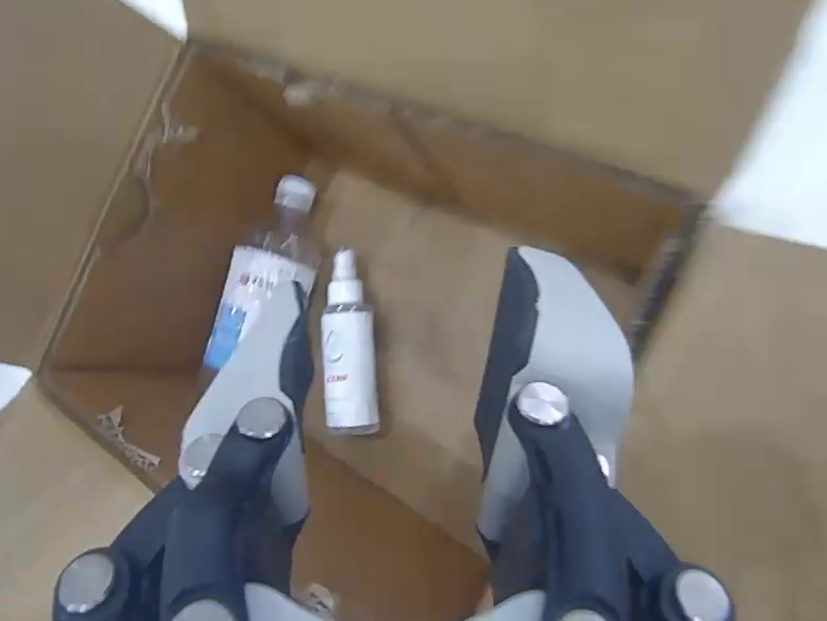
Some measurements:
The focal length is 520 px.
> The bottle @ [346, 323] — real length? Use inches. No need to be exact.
about 5 inches
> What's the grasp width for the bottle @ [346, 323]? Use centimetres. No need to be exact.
about 4 centimetres
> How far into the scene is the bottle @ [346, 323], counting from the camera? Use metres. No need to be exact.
about 0.37 metres
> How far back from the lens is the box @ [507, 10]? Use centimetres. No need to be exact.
about 19 centimetres
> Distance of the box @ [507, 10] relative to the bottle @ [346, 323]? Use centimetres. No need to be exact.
about 24 centimetres
